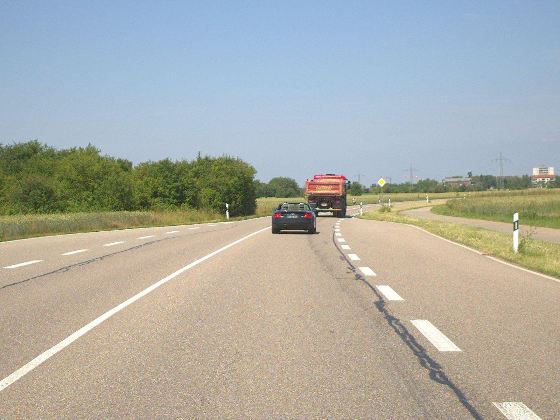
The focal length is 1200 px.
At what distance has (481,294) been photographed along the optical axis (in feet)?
63.6

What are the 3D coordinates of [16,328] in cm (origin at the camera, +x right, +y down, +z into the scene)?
(-304, 135, 1382)

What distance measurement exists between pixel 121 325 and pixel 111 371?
3.75 m

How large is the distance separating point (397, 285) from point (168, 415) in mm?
13062

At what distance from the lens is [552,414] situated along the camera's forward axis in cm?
859

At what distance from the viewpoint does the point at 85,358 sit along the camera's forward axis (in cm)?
1127

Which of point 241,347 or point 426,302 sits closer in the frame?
point 241,347

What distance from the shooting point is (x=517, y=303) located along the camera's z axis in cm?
1779

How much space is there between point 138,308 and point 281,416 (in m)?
8.32

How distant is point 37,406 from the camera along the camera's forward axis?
8.63 metres

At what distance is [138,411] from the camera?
850 cm

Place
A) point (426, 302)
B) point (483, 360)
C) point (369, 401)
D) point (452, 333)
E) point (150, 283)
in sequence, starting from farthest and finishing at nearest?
point (150, 283), point (426, 302), point (452, 333), point (483, 360), point (369, 401)

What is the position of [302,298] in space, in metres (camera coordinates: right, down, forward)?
(0.34, 1.33, 18.27)

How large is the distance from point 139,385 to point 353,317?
6.02 m

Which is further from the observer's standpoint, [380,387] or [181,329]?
[181,329]

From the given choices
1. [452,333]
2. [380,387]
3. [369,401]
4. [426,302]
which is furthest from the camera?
[426,302]

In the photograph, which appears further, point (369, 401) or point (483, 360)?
point (483, 360)

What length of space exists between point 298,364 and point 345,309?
560 cm

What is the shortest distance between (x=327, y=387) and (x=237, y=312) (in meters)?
6.27

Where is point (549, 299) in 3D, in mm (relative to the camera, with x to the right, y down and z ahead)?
(4169, 1381, 18577)

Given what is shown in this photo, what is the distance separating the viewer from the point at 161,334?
1330cm

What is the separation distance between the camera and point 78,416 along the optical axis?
8.30 m

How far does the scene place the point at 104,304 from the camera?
16894mm
